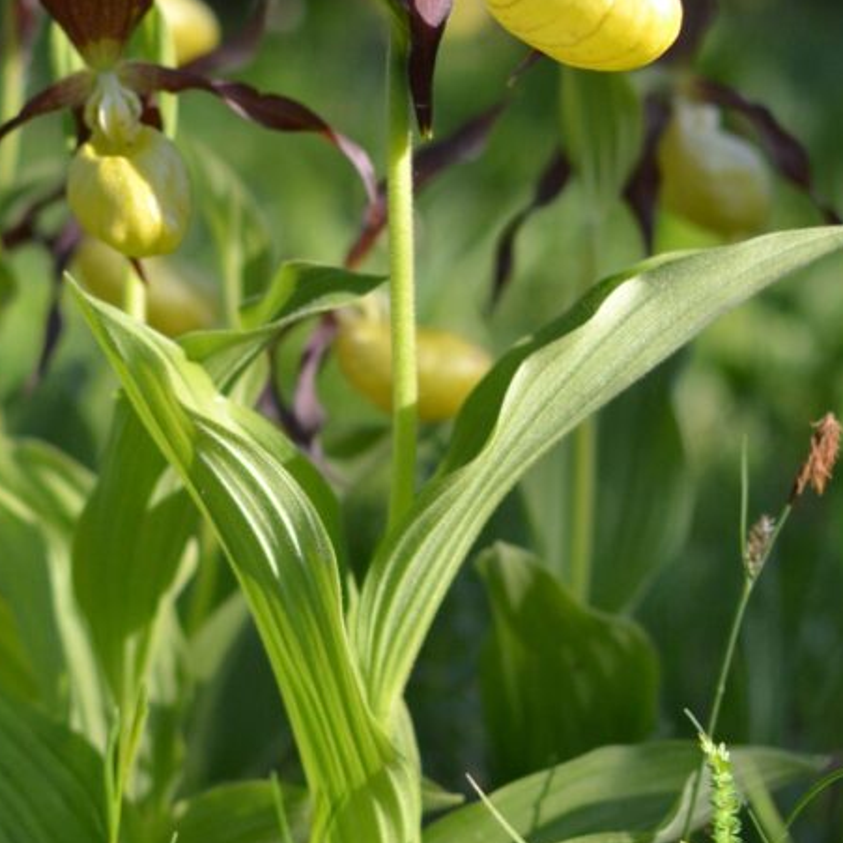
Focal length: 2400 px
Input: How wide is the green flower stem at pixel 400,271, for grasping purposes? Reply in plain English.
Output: In reality, the green flower stem at pixel 400,271 is 4 millimetres wide.
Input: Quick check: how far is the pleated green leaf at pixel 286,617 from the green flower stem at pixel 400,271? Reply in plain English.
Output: From the pleated green leaf at pixel 286,617 to the green flower stem at pixel 400,271 it is 55 millimetres.
